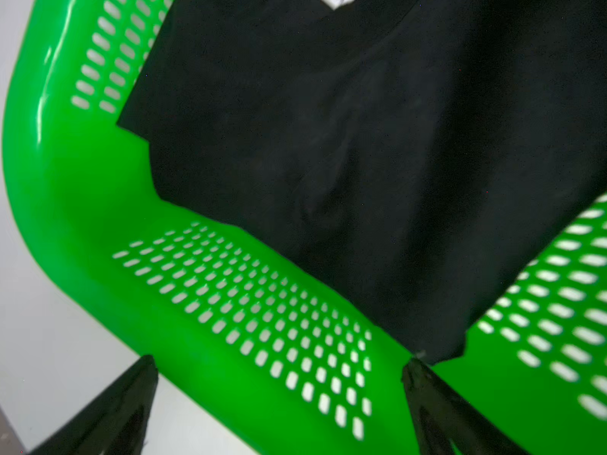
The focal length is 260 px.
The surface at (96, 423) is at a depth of 6.0 cm.
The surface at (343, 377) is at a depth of 12.6 cm.
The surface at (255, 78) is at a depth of 14.3 cm.
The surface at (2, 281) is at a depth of 22.9 cm.
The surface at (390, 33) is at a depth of 13.1 cm.
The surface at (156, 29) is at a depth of 14.0 cm.
